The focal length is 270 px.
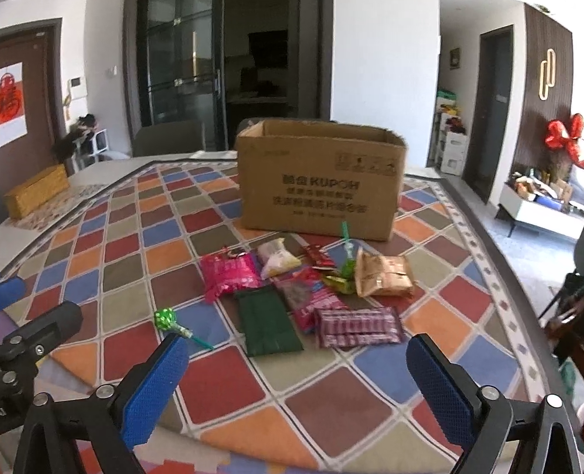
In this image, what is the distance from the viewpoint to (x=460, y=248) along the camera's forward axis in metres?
0.380

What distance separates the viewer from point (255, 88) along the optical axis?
3330mm

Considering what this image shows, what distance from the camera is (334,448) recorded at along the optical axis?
150 millimetres

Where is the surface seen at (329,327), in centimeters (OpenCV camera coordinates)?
(3.5, 8.5, 24.1)

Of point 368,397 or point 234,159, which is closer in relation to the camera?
point 368,397

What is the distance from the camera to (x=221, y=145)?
1788 mm

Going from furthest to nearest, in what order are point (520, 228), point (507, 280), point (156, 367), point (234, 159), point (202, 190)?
point (520, 228) → point (234, 159) → point (202, 190) → point (507, 280) → point (156, 367)

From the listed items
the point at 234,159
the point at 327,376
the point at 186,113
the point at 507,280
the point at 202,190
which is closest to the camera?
the point at 327,376

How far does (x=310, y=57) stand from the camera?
1.410 m

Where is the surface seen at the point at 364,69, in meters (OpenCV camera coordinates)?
(0.395, -0.942, 1.254)

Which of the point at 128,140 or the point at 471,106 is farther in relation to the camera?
the point at 471,106

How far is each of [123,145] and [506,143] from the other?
3.506 m

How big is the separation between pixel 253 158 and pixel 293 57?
1.588m

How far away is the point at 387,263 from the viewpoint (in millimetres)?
283

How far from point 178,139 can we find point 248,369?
1.043 meters

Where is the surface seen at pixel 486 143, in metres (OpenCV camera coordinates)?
(2.410, -1.229, 2.573)

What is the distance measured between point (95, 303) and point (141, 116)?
6.741 ft

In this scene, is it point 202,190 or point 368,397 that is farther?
point 202,190

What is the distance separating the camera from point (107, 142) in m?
1.817

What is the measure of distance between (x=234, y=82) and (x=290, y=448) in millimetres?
4061

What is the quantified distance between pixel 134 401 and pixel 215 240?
35.1cm

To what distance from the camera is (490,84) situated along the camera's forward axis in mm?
2300

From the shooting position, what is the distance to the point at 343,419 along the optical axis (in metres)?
0.173
